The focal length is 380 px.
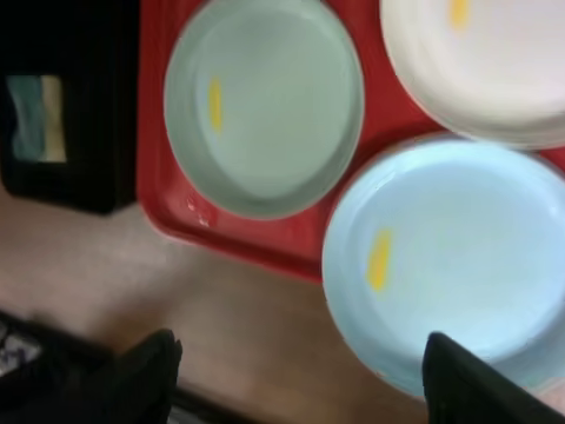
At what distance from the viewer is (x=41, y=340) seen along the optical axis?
517 mm

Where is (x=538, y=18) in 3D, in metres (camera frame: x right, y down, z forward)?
(0.164, -0.124, 0.235)

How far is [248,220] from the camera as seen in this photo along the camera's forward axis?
361mm

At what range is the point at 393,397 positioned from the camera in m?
0.332

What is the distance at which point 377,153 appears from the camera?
0.295m

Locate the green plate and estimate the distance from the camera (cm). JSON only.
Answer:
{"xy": [267, 107], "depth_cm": 33.1}

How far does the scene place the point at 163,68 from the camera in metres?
0.365

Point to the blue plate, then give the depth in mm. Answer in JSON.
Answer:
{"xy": [466, 259], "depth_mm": 274}

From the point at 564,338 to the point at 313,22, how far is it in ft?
0.951

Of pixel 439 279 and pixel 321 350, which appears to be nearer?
pixel 439 279

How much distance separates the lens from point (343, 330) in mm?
297

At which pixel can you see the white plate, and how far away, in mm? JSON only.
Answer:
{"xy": [537, 59], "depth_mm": 240}

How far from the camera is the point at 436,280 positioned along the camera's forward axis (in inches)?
11.22

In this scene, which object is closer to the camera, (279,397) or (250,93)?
(250,93)

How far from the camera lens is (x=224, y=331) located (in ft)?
1.318

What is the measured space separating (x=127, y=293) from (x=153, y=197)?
0.135 m

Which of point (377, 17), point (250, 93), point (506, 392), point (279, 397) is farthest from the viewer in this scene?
point (279, 397)

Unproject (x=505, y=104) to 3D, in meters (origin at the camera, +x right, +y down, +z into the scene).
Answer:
(0.152, -0.073, 0.252)

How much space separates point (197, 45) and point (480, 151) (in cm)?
25.0

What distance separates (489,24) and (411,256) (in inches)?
6.68
